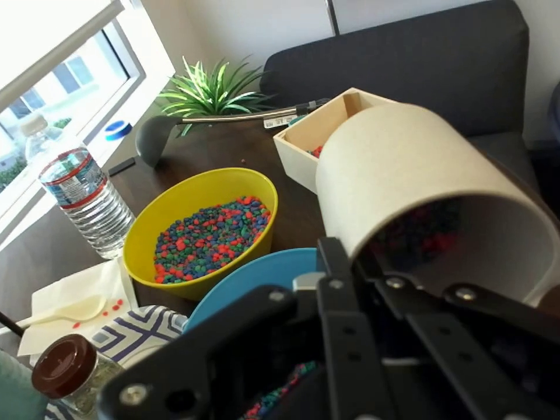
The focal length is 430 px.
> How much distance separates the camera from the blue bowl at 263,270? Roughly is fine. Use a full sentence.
The depth at the blue bowl at 263,270 is 0.38 m.
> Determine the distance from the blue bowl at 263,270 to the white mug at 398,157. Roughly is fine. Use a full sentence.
The distance separating the blue bowl at 263,270 and the white mug at 398,157 is roughly 0.25 m.
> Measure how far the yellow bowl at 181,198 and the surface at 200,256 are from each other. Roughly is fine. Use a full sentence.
The yellow bowl at 181,198 and the surface at 200,256 are 0.08 m apart.
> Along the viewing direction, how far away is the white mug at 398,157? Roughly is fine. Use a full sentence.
From the look of it, the white mug at 398,157 is 0.15 m from the camera.
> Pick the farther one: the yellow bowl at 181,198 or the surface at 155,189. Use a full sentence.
Of the yellow bowl at 181,198 and the surface at 155,189, the one sitting further away is the surface at 155,189.
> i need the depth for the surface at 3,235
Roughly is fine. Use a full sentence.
Seen from the camera, the surface at 3,235 lies at a depth of 1.13 m.
